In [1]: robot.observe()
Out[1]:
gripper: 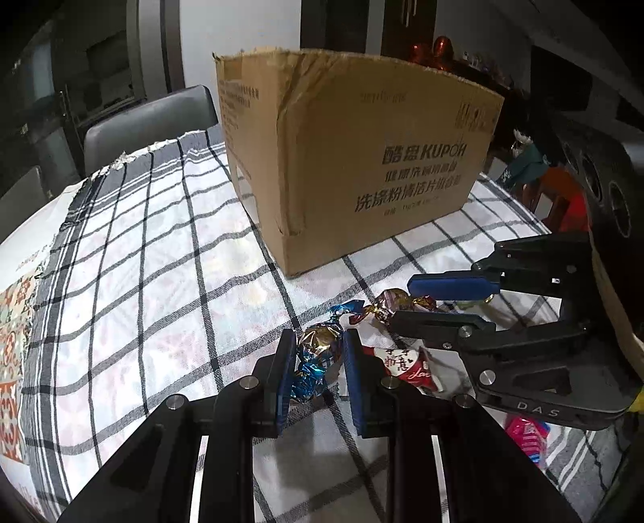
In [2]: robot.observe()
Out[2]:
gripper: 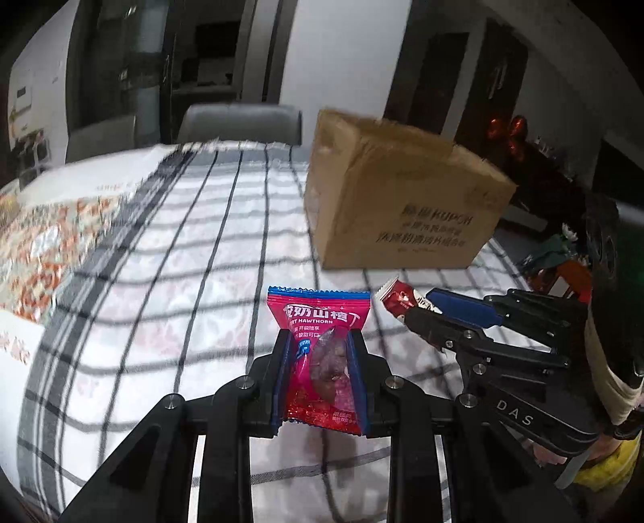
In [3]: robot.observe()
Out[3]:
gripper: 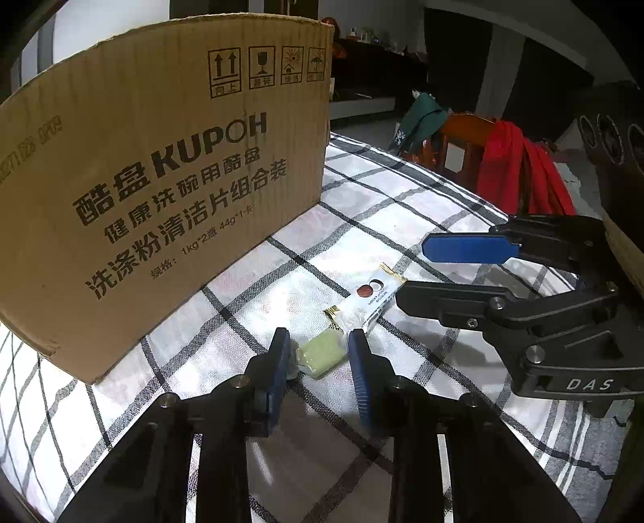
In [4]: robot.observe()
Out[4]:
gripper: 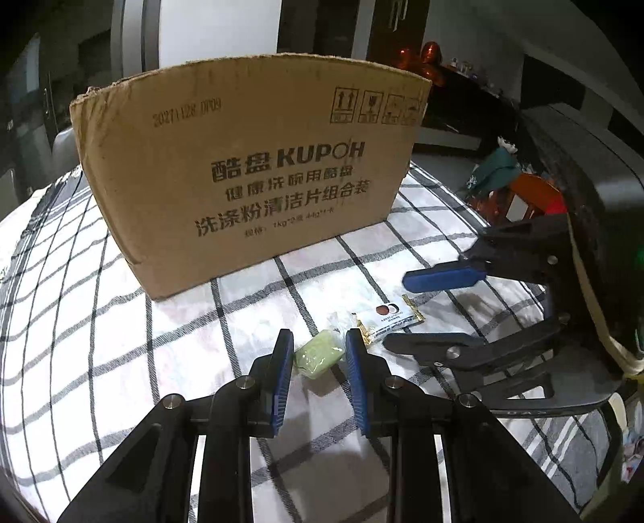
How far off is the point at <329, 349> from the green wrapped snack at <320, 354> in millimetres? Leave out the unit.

5

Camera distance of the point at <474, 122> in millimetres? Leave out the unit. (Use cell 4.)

2357

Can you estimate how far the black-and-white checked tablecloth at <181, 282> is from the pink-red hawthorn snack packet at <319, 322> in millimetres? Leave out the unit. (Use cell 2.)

179

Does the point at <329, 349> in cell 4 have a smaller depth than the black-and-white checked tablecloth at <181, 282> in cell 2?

yes

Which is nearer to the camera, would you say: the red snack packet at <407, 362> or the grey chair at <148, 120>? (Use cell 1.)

red snack packet

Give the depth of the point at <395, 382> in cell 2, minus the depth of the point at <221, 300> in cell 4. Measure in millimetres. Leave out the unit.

-92

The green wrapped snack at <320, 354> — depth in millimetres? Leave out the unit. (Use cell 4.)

115

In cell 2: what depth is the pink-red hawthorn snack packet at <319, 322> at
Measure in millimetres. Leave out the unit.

125

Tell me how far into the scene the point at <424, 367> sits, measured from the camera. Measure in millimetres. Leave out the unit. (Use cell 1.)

127

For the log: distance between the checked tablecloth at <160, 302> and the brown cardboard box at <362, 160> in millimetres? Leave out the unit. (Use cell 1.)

178

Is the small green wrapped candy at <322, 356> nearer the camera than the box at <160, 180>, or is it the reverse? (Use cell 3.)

box

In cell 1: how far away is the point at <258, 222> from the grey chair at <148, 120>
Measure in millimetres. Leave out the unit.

522

